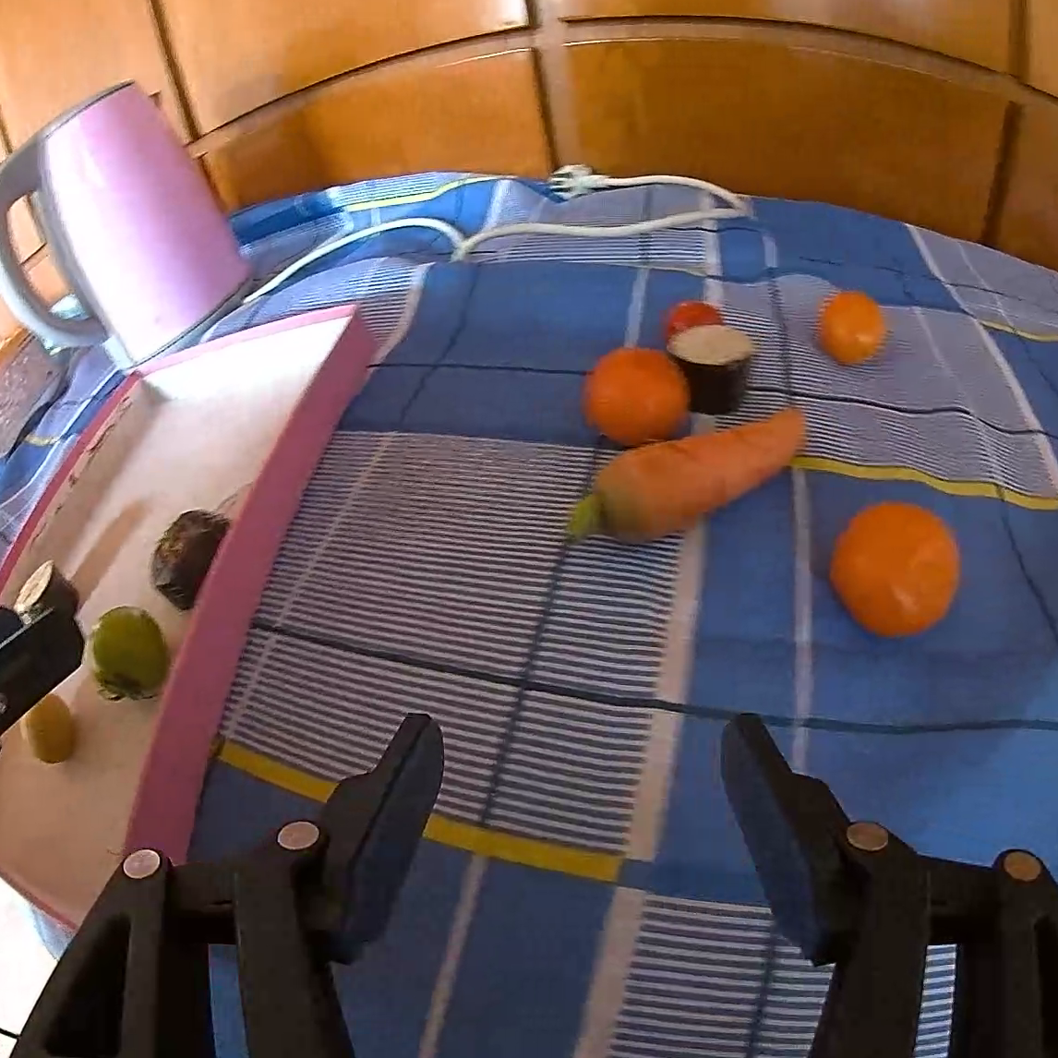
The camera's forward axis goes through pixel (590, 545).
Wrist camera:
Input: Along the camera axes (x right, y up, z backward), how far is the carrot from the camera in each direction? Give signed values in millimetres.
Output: (23, 24, -169)
